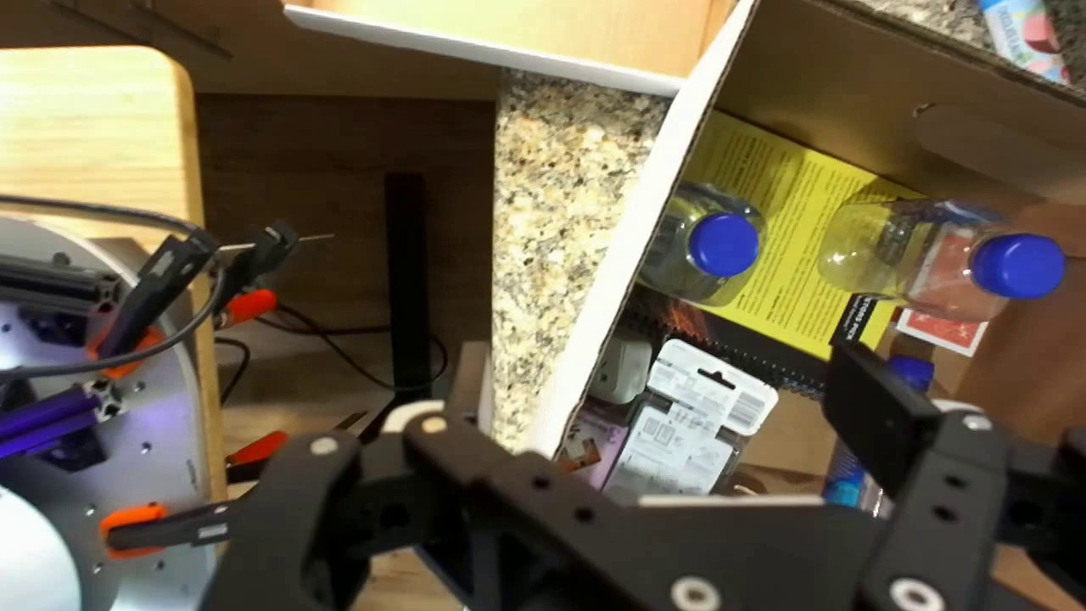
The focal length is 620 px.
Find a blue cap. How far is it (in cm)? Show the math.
Pixel: (1020, 261)
Edges: (1018, 233), (1018, 298)
Apparent span = 298 - 233 = 65 px
Real span: about 3.0 cm
Distance = focal length * real span / apparent span = 620 * 3.0 / 65 = 28.6 cm
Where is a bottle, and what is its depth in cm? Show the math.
Pixel: (926, 253)
Edges: (926, 313), (959, 202)
Apparent span = sqrt((959 - 926)^2 + (313 - 202)^2) = 116 px
Real span: about 6.2 cm
Distance = focal length * real span / apparent span = 620 * 6.2 / 116 = 33.1 cm
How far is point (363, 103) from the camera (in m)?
1.338
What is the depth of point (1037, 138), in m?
0.291
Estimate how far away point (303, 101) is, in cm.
134.2
